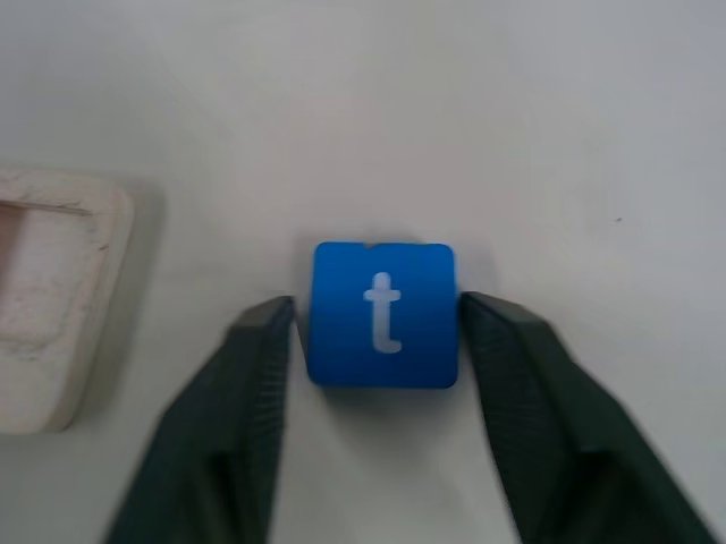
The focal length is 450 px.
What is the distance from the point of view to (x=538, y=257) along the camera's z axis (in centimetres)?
10.7

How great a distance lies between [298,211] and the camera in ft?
0.366

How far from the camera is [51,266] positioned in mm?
102

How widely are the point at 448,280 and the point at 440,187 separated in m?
0.026

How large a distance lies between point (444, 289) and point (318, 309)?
28mm

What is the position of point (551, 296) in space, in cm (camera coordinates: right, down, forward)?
(4.6, 0.6, 10.4)

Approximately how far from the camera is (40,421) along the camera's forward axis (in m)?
0.090

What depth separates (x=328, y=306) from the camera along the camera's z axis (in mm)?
100

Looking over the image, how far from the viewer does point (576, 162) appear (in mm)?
116

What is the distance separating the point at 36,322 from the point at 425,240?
0.090 metres

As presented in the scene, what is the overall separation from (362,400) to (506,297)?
4.0cm

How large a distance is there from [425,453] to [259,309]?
0.046 m

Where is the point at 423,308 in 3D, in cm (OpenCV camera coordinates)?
(1.5, 0.8, 9.9)

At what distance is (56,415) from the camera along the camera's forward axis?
0.092 meters

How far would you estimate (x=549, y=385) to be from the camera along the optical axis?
0.217ft

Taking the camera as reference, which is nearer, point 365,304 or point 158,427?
point 158,427

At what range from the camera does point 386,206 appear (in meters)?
0.111

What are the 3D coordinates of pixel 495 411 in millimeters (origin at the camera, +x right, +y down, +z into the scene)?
(25, 25, 81)

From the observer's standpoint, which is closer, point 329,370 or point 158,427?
point 158,427
